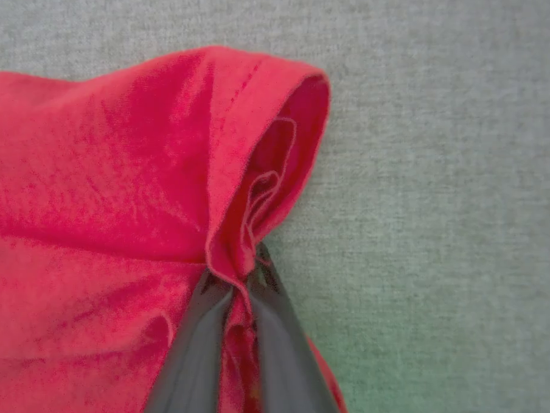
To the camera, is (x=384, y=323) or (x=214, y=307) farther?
(x=384, y=323)

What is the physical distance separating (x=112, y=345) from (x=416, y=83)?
0.124 metres

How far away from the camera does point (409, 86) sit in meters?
0.096

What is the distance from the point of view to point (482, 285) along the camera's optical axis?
9.5 cm

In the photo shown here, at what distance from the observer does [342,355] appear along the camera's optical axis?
0.313 ft

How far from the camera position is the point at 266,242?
95 mm

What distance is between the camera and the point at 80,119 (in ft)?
0.273

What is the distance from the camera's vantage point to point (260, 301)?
7.1 cm

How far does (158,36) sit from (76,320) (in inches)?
3.81

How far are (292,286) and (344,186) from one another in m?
0.035

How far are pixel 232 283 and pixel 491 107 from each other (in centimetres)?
9.3

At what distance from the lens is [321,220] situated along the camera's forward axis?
0.311 ft

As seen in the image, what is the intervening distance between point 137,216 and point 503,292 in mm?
113

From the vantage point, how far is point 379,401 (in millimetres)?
96

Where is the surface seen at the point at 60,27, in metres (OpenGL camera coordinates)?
(-0.075, 0.063, -0.096)

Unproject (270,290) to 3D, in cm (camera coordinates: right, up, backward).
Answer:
(-0.1, -2.1, -7.7)

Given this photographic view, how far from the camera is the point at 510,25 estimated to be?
9.8 centimetres

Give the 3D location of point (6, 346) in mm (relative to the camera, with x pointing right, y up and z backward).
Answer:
(-88, -46, -86)

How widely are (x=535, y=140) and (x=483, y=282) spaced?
45 mm

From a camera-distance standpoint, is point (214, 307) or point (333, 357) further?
point (333, 357)

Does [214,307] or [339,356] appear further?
[339,356]
